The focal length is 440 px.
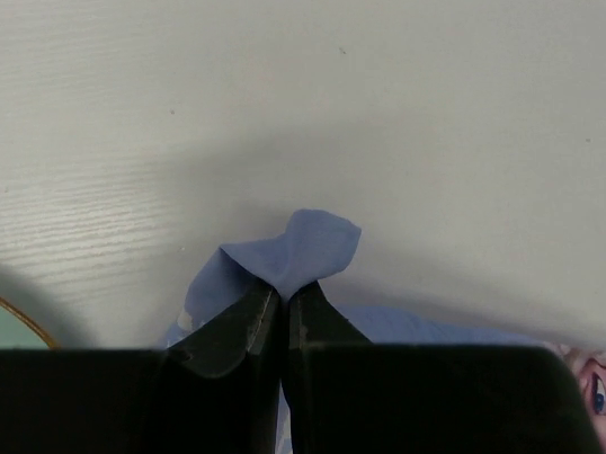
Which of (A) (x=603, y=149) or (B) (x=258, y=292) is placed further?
(A) (x=603, y=149)

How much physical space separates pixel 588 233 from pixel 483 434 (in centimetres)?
31.4

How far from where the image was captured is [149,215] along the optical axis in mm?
219

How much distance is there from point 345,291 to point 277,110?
4.12 inches

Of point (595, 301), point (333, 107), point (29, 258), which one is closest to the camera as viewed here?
point (29, 258)

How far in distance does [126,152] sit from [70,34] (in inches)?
2.39

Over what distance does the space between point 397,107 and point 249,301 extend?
18.0 cm

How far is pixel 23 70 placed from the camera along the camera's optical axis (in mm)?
203

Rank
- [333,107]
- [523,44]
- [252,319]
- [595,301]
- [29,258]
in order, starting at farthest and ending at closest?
[595,301] > [523,44] > [333,107] > [29,258] > [252,319]

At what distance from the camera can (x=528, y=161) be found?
0.274 m

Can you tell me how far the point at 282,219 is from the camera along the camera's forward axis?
236 mm

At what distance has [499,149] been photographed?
0.268 m

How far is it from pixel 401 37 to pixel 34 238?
219mm

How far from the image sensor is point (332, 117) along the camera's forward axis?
0.240 m

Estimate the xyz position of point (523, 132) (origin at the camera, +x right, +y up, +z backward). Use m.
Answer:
(0.138, 0.059, -0.272)

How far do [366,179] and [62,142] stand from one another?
155 mm

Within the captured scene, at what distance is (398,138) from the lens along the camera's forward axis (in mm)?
251

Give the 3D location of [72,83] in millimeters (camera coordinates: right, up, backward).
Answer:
(-110, 68, -208)

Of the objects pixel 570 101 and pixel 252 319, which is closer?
pixel 252 319

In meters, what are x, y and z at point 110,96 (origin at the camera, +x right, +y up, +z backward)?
(-0.093, 0.063, -0.213)

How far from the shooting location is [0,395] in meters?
0.032

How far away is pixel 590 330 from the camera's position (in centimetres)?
29.3

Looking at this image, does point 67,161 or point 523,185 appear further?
point 523,185
